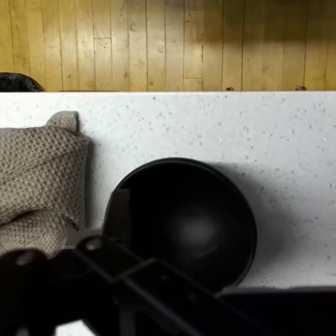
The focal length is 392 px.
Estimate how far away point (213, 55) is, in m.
1.17
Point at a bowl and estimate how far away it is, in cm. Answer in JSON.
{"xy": [193, 223], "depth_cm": 36.0}
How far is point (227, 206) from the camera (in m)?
0.33
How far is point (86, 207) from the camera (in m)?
0.39
